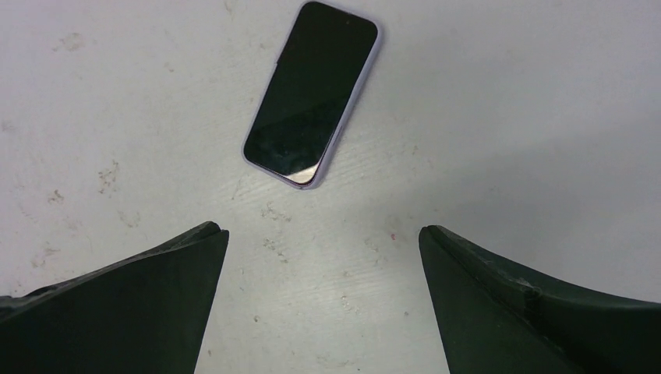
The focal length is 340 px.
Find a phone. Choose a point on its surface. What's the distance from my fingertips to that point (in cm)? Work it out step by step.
Where the fingertips would meet: at (321, 228), depth ~ 14.9 cm
Phone: at (326, 58), depth ~ 27.8 cm
Ahead = object depth - fingertip depth = 27.8 - 14.9 = 12.9 cm
Right of the fingertips ~ 0.2 cm
Down from the fingertips ~ -12.4 cm
Straight-line distance = sqrt(ahead**2 + right**2 + down**2) = sqrt(12.9**2 + 0.2**2 + (-12.4)**2) = 17.9 cm
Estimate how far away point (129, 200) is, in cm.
33.6
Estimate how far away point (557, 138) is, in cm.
25.9
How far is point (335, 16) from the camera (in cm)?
27.5
